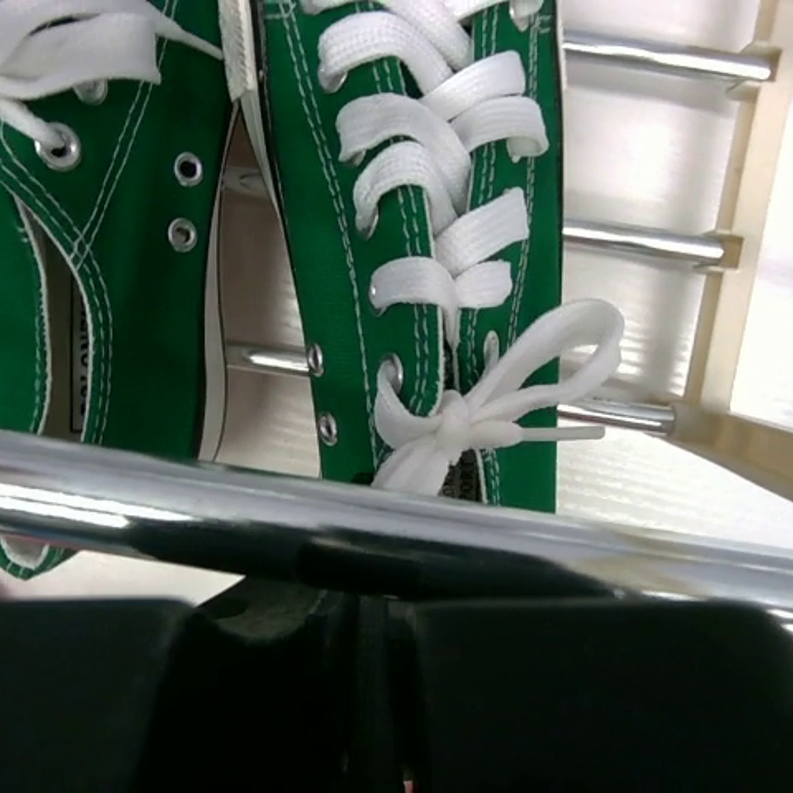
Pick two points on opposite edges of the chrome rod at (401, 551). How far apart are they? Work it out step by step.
Physical size ≈ 1.2 cm
Edge pixels: (395, 595), (410, 497)
Apparent size = √((410 - 395)² + (595 - 497)²) = 99 px
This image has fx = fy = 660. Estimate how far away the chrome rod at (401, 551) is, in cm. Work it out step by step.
Depth = focal length · physical size / apparent size = 660 · 1.2 / 99 = 8.0 cm
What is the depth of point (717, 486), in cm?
25.0
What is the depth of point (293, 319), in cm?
24.6
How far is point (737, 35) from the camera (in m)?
0.23
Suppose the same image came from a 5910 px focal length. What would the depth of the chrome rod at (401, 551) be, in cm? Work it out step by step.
Depth = focal length · physical size / apparent size = 5910 · 1.2 / 99 = 71.6 cm
